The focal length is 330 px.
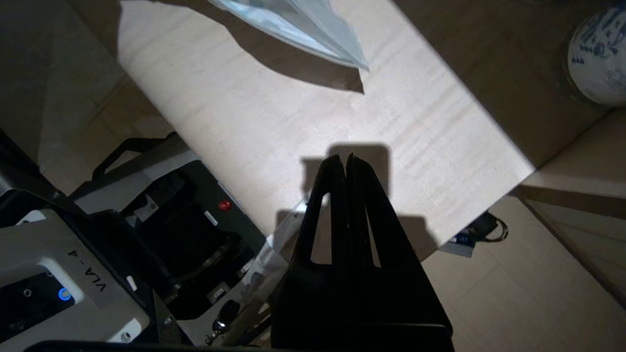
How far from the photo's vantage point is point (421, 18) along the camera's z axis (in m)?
0.261

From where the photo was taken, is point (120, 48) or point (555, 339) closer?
point (120, 48)

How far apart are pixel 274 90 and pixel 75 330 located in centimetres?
29.4

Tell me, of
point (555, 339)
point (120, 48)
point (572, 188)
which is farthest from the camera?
point (555, 339)

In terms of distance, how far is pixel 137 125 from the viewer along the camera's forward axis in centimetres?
107.4

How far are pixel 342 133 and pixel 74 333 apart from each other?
0.312m

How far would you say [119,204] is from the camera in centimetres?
82.3

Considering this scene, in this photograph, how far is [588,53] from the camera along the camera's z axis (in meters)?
0.219

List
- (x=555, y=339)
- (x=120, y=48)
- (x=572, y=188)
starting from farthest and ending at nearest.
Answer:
(x=555, y=339), (x=120, y=48), (x=572, y=188)

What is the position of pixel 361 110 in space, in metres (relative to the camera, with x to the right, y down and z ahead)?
(0.039, -0.053, 0.268)

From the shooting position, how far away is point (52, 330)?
0.292 meters

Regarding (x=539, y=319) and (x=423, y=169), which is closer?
(x=423, y=169)

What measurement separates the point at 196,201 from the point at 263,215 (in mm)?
603

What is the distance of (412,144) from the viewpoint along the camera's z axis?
26.6 centimetres

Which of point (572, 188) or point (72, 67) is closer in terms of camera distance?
point (572, 188)

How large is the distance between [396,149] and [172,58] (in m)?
0.203

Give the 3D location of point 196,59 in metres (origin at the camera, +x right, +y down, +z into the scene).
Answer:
(-0.098, -0.098, 0.275)

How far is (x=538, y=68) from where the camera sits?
253 mm

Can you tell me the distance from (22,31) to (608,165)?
5.104 ft

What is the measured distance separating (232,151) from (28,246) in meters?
0.250

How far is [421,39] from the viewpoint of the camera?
262mm

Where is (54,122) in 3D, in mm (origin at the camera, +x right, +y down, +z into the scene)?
(-885, -182, 1113)

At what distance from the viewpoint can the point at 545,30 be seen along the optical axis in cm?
25.1
